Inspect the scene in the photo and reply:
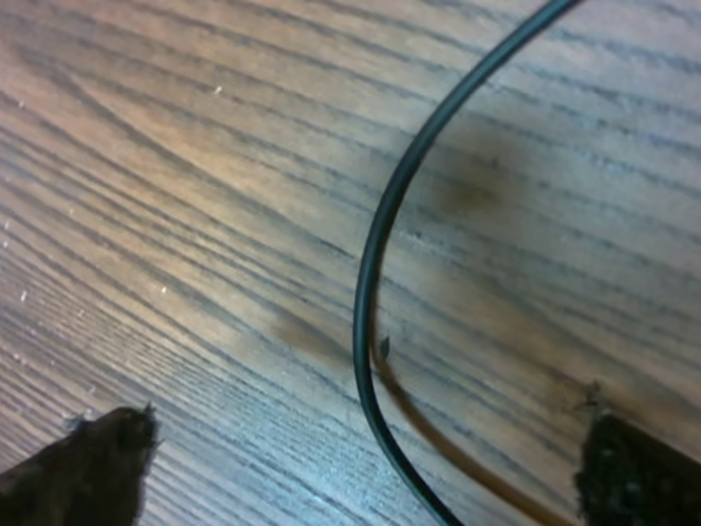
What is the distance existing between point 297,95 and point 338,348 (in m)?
0.064

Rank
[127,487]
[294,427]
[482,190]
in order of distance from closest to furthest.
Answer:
[127,487]
[482,190]
[294,427]

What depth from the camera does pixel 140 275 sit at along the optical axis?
13.5cm

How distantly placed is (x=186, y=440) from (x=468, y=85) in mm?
122

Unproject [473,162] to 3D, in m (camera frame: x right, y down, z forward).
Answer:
(0.029, -0.023, 0.108)

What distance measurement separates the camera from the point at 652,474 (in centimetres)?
7.1

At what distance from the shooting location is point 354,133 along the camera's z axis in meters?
0.115

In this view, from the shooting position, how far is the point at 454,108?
0.108 metres

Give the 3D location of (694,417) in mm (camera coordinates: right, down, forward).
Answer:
(78, 35, 102)

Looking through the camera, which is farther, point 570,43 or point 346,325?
point 346,325

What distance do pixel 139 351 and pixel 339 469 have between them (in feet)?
0.216

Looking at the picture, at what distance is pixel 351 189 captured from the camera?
11.6 cm

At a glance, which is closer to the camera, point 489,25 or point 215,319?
point 489,25

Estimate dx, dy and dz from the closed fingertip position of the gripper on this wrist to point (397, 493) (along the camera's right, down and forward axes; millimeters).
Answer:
(8, 26, 28)

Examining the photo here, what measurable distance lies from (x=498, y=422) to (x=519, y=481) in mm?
16

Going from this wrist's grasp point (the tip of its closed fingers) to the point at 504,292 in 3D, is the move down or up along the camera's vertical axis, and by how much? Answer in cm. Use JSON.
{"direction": "up", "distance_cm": 2.7}

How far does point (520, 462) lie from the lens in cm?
11.4

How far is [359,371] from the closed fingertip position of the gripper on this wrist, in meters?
0.026

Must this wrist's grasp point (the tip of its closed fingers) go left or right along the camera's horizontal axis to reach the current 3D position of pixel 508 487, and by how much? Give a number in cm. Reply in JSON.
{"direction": "right", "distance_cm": 3.5}

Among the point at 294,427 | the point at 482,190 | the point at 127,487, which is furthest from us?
the point at 294,427

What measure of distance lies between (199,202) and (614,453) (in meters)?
0.110

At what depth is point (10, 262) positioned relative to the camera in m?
0.146

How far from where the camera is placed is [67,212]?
0.139 metres

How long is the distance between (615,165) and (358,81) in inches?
2.42

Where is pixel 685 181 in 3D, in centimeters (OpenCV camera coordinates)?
(7.2, -1.7, 9.7)

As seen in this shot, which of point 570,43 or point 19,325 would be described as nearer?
point 570,43

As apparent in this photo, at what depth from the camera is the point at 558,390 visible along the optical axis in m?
0.109
